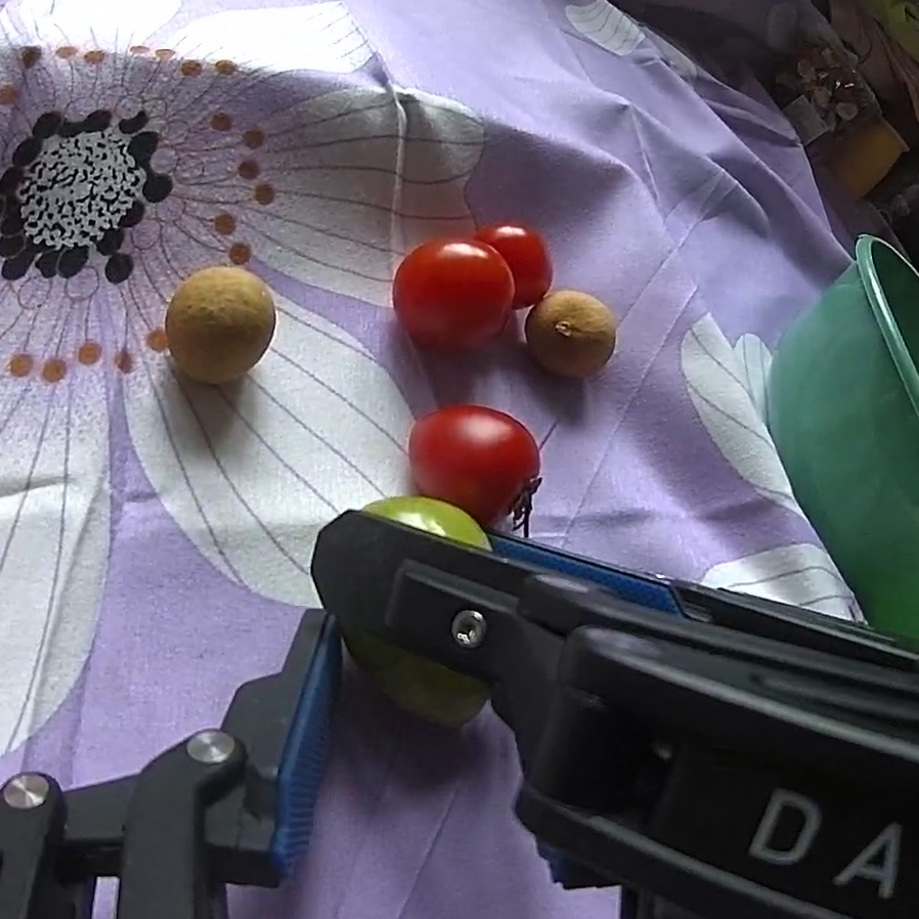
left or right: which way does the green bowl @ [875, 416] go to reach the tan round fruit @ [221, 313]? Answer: left
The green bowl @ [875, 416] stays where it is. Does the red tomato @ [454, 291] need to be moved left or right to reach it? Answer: right
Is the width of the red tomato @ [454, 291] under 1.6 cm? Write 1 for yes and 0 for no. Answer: 0
